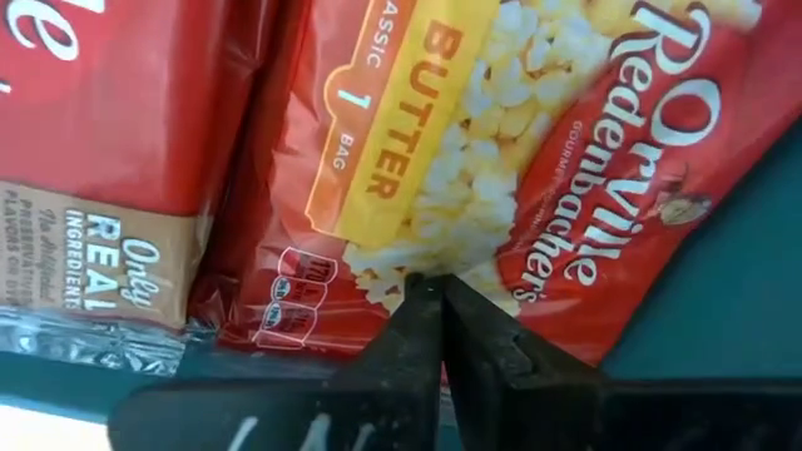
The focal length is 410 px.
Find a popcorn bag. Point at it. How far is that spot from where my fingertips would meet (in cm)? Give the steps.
Where the fingertips would meet: at (441, 300), depth ~ 11.0 cm
Popcorn bag: at (503, 143), depth ~ 8.1 cm
Ahead = object depth - fingertip depth = 8.1 - 11.0 = -2.9 cm
Right of the fingertips ~ 1.0 cm
Down from the fingertips ~ -3.6 cm
Straight-line distance = sqrt(ahead**2 + right**2 + down**2) = sqrt((-2.9)**2 + 1.0**2 + (-3.6)**2) = 4.7 cm
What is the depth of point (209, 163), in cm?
8.2
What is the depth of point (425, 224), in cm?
9.0
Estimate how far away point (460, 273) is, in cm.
10.0
